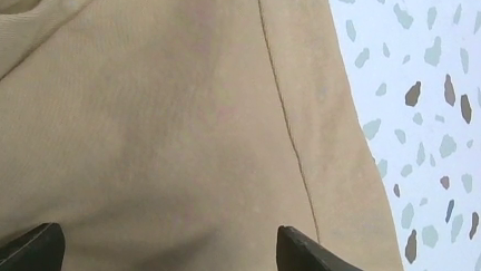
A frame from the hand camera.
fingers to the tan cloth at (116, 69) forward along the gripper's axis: 4.6 cm
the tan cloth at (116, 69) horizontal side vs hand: left
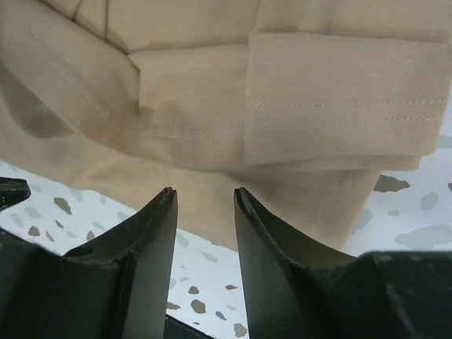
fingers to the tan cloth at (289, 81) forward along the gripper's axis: 2.8 cm
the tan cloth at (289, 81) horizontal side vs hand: right
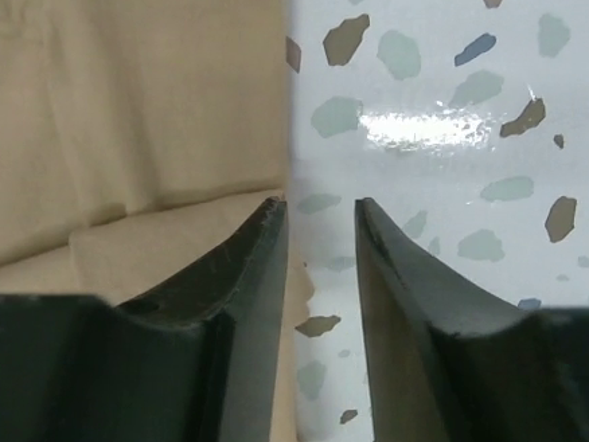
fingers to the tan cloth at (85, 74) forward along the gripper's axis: 5.3 cm
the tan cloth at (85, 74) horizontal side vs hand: left
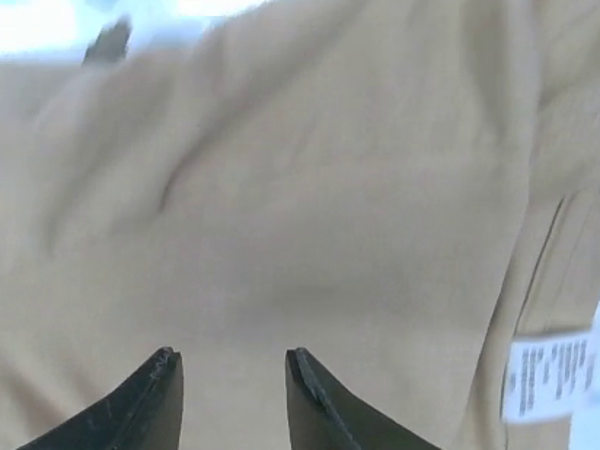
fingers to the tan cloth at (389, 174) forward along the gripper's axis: 5.6 cm
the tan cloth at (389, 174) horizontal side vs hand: right
